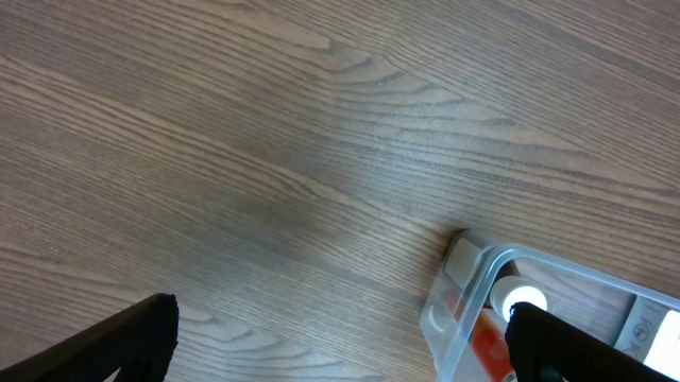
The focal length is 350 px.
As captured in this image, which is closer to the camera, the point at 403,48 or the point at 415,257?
the point at 403,48

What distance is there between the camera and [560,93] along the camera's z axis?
0.320m

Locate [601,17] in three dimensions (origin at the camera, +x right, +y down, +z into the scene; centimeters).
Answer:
(23.8, -16.0, 31.2)

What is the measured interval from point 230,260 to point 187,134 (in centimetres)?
12.3

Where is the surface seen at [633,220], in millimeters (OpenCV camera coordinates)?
(289, 28, 338)

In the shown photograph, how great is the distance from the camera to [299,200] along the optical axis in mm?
323

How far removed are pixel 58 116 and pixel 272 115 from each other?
190 millimetres

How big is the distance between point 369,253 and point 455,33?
0.217 meters

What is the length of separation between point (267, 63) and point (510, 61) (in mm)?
221

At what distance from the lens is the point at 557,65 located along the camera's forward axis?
31.6 centimetres

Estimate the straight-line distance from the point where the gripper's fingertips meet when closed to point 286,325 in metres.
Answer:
0.267

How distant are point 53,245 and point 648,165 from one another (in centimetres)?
57.3

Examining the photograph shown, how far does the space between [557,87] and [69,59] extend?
44.0 cm

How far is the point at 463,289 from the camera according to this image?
26.7 cm

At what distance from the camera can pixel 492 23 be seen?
1.015 ft

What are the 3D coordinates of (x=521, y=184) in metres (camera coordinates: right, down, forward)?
(0.171, -0.008, 0.329)

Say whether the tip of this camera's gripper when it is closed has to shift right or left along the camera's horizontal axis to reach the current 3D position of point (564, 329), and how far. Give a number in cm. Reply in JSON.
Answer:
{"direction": "right", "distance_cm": 4.9}

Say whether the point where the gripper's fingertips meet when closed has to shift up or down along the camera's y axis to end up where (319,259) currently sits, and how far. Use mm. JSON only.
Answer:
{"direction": "down", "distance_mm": 30}

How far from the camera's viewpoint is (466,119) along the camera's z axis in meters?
0.319

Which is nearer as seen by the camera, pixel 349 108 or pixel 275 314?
pixel 349 108

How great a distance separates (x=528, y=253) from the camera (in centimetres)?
25.5

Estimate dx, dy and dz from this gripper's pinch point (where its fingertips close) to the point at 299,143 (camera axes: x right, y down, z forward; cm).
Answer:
(-3.8, -7.8, 22.1)

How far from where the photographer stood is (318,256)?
12.99 inches

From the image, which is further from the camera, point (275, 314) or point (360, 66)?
point (275, 314)

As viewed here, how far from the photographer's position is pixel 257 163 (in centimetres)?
31.7
